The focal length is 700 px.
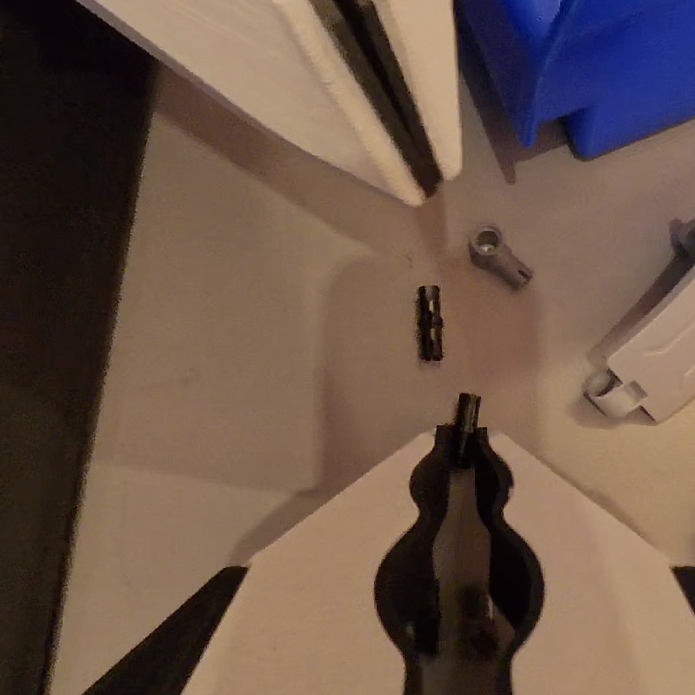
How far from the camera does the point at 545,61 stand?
0.117 m

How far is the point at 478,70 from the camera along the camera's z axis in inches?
7.10

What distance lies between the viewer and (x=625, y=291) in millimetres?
156

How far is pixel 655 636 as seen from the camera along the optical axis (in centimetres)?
7.3

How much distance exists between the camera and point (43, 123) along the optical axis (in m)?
0.173

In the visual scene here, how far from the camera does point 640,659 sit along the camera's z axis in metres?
0.070
